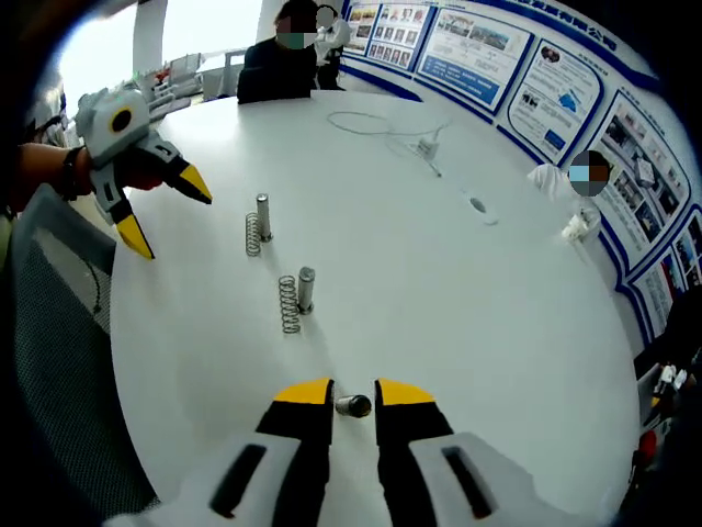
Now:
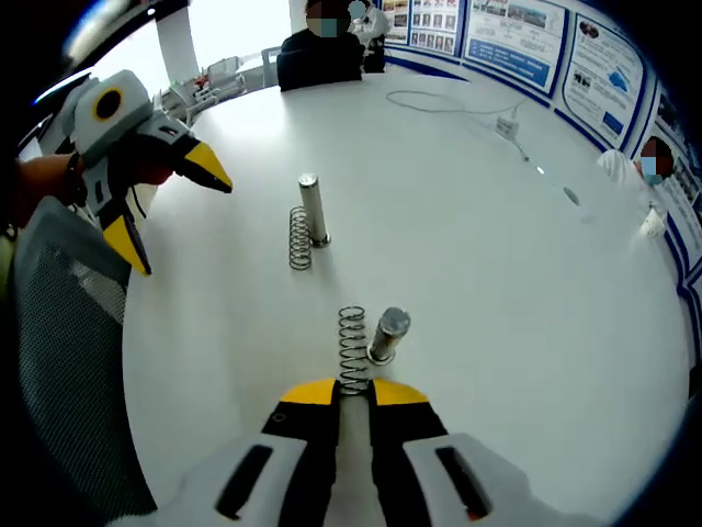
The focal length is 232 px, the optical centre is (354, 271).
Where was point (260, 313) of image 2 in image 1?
[226, 284]
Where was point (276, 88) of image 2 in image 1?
[234, 99]
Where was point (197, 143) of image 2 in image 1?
[188, 165]
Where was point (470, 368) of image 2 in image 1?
[365, 318]
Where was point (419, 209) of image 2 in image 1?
[336, 216]
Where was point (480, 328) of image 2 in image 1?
[373, 294]
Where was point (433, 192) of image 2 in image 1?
[348, 204]
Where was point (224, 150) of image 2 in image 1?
[189, 160]
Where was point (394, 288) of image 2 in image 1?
[314, 267]
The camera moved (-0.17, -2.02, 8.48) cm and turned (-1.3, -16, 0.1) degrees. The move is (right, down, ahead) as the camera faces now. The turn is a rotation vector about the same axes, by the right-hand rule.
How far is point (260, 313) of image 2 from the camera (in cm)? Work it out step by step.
Same point in image 1: (226, 284)
Lens distortion: too large to triangulate
Depth ≈ 14.4 cm
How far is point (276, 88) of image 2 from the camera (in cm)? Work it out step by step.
Same point in image 1: (234, 99)
Lens distortion: too large to triangulate
Depth ≈ 48.6 cm
